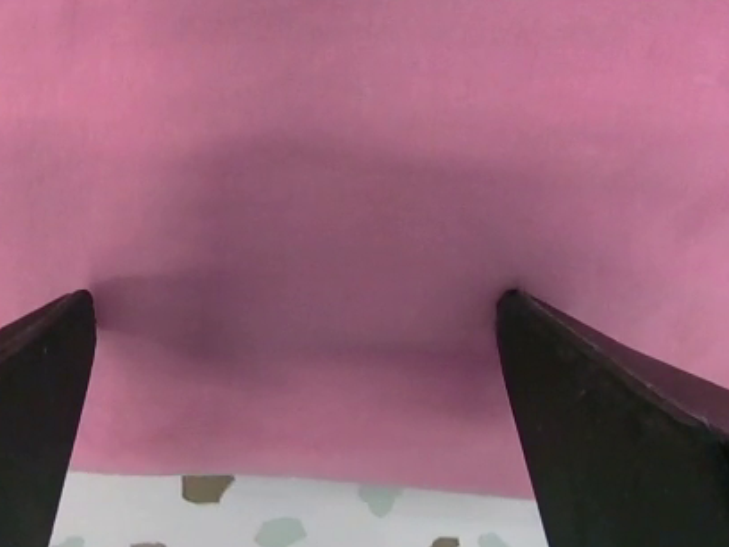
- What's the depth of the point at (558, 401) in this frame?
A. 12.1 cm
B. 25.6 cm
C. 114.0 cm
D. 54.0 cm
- A. 12.1 cm
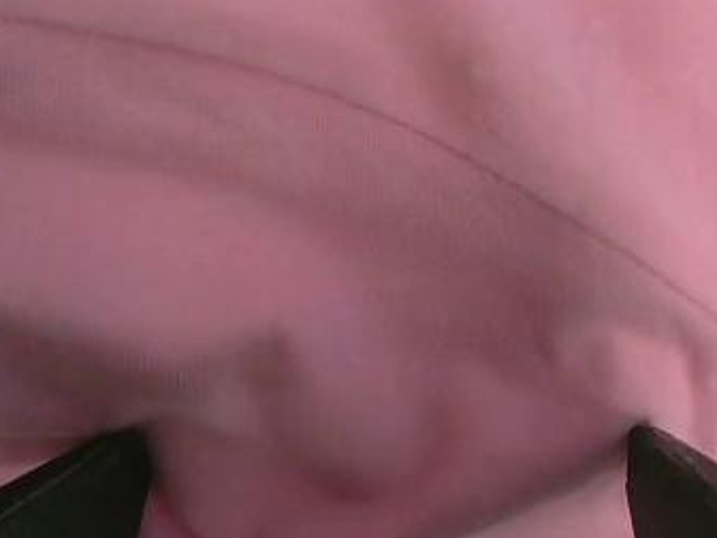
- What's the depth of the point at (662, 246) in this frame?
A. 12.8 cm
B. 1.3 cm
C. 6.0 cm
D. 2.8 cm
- A. 12.8 cm
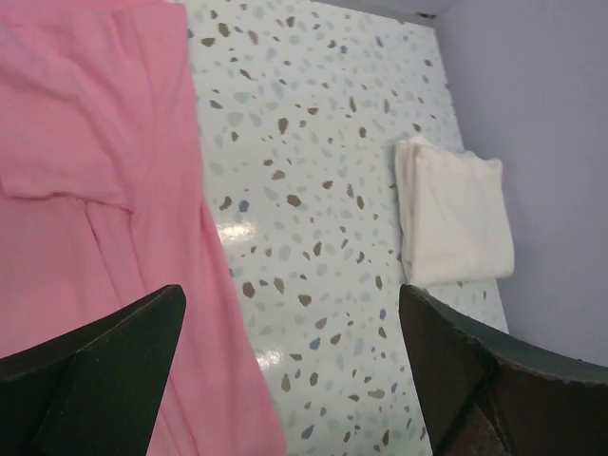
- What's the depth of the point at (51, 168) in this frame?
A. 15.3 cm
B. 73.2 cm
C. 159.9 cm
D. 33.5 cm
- D. 33.5 cm
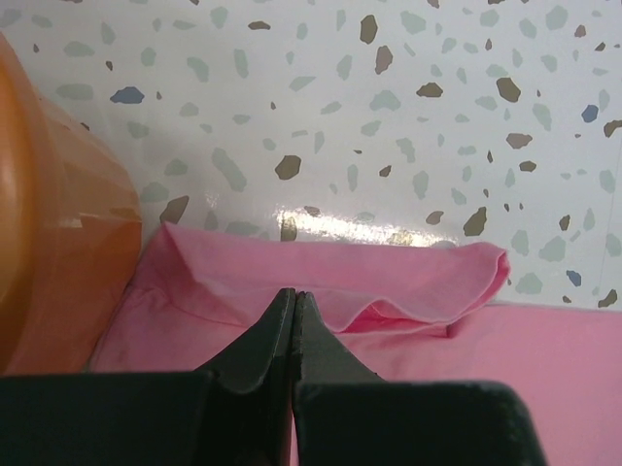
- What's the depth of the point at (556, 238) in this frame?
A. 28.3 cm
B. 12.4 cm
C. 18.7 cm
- A. 28.3 cm
